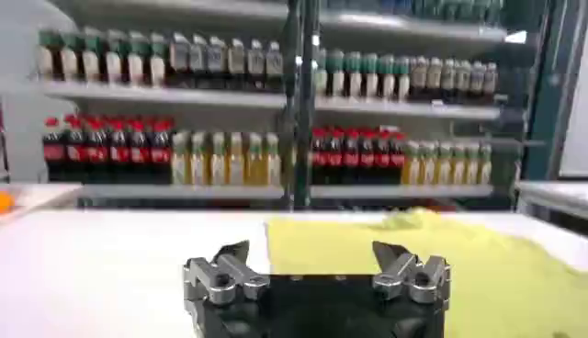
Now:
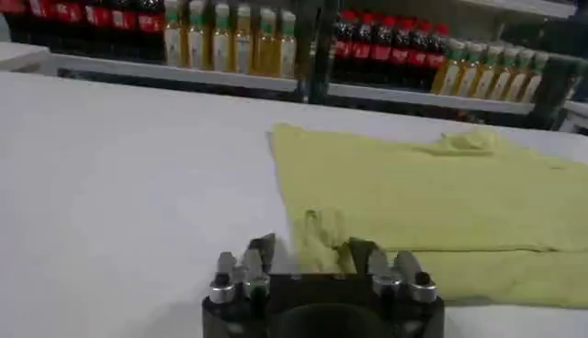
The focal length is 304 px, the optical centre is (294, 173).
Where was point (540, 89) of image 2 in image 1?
[494, 173]
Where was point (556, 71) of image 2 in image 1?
[502, 156]
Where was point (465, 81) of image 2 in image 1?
[427, 174]
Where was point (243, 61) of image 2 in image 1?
[236, 177]
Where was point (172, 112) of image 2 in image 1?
[182, 229]
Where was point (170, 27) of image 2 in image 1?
[176, 156]
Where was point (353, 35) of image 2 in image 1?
[326, 147]
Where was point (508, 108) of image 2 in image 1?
[471, 192]
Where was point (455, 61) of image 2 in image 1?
[415, 159]
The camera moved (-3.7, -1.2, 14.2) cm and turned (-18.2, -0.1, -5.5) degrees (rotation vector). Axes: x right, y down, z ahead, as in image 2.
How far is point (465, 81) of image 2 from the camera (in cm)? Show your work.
In image 1: (427, 174)
Lens distortion: small
With the camera's turn undone = (427, 174) rotated by (18.2, 0.1, 5.5) degrees = (438, 88)
Disparity in x = 438 − 465 = -27 px
Pixels from centre = 438 − 294 = 144 px
Depth = (focal length × move right − pixels from centre × move ahead) / disparity = (304 × (-3.7) − 144 × 14.2) / (-27) = (-1124.8 − 2044.8) / (-27) = -3169.6 / (-27) = 117.4 cm
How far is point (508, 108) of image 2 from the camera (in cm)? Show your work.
In image 1: (471, 192)
Lens distortion: small
With the camera's turn undone = (471, 192) rotated by (18.2, 0.1, 5.5) degrees = (478, 112)
Disparity in x = 478 − 508 = -30 px
Pixels from centre = 478 − 294 = 184 px
Depth = (focal length × move right − pixels from centre × move ahead) / disparity = (304 × (-3.7) − 184 × 14.2) / (-30) = (-1124.8 − 2612.8) / (-30) = -3737.6 / (-30) = 124.6 cm
